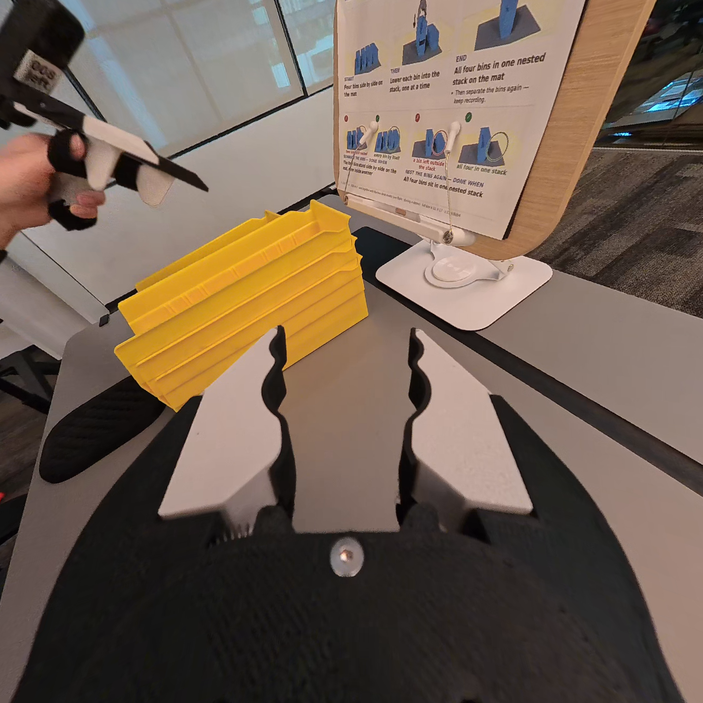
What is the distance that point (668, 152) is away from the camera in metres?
1.796

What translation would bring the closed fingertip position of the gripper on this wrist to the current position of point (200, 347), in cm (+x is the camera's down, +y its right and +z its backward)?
(0.9, -16.7, -17.6)

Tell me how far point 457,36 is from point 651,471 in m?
0.379

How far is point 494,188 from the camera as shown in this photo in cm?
24.3

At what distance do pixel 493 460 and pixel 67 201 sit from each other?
46.1 centimetres

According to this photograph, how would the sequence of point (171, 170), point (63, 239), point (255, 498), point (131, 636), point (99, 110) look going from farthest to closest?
point (63, 239), point (99, 110), point (171, 170), point (255, 498), point (131, 636)

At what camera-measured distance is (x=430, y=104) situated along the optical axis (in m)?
0.275

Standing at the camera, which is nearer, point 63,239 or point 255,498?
point 255,498

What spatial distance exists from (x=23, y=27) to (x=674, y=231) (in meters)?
2.106

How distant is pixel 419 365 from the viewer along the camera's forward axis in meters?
0.104

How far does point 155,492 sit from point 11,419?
279.9cm

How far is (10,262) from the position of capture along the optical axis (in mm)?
1970

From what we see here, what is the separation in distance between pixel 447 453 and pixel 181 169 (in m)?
0.441

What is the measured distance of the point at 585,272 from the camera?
1.341 m

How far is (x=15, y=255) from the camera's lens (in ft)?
6.194

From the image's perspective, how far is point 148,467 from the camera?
0.069 m

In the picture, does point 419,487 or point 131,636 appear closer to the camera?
point 131,636

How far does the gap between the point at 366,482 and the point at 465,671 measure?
26.4cm

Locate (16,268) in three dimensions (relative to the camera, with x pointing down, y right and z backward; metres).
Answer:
(-0.562, -2.279, -2.007)

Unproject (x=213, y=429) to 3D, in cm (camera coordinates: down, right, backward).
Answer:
(2.1, -3.7, -7.9)

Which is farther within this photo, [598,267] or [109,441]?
[598,267]

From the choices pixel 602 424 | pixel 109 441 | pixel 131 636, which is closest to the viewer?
pixel 131 636

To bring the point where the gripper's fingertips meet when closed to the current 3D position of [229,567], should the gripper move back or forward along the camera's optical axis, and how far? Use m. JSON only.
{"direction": "back", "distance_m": 0.104}

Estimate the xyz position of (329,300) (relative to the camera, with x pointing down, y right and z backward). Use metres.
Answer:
(-0.067, -0.029, -0.388)

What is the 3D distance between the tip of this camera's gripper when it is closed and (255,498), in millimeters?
100

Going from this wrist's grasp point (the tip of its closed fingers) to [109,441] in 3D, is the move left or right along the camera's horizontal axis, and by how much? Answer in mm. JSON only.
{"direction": "left", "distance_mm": 332}

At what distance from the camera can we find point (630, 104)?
2.428 m
